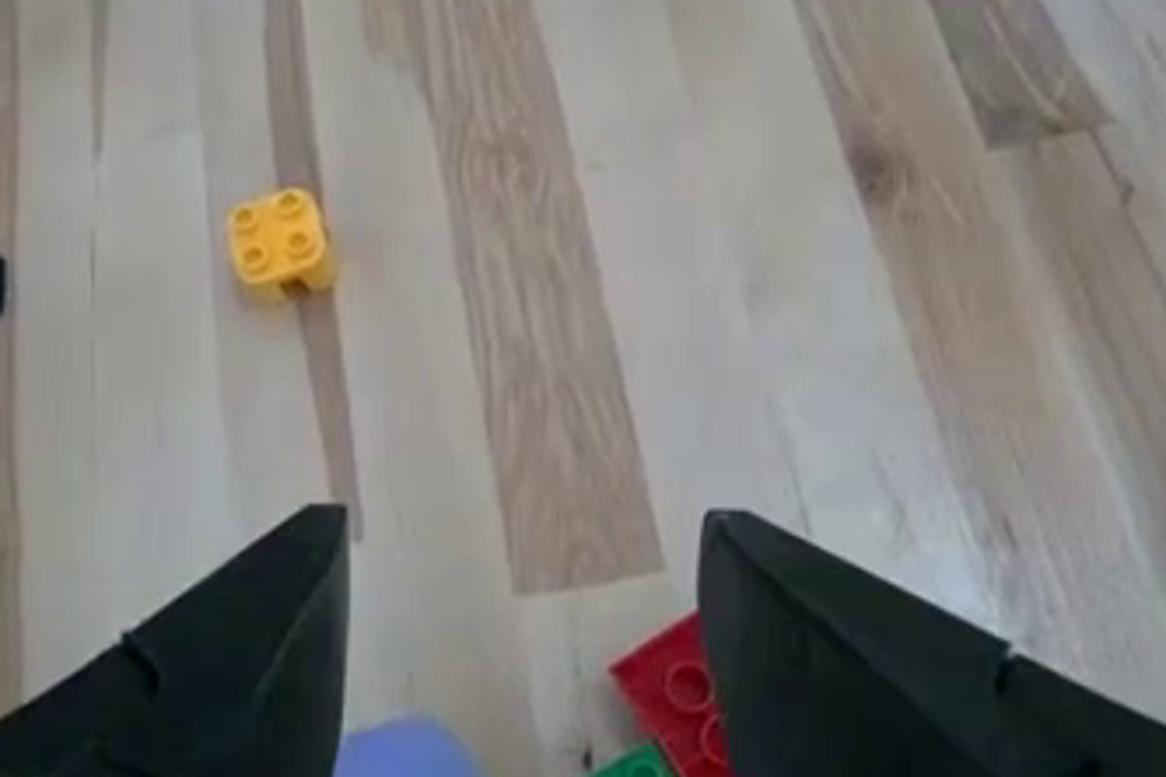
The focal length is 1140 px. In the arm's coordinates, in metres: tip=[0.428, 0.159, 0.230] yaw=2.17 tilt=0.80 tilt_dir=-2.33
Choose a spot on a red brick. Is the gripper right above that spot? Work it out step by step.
Red brick: pixel (674, 705)
Spot straight below the gripper: (633, 750)
Gap right in the image ≈ 0.012 m
Gap up in the image ≈ 0.010 m
Image right, in the arm's axes = (cos(yaw), sin(yaw)) = (cos(2.17), sin(2.17)) = (-0.564, 0.826)
Image up, in the arm's axes = (-sin(yaw), cos(yaw)) = (-0.826, -0.564)
Move = gap right × image right + gap up × image up = 0.012 × (-0.564, 0.826) + 0.010 × (-0.826, -0.564) = (-0.015, 0.004) m
Target = tip + move = (0.428, 0.159) + (-0.015, 0.004) = (0.413, 0.163) m
Length of the move = √((-0.015)² + 0.004²) = 0.016 m
Lined up (within 0.02 m)? 0.016 < 0.02, so yes
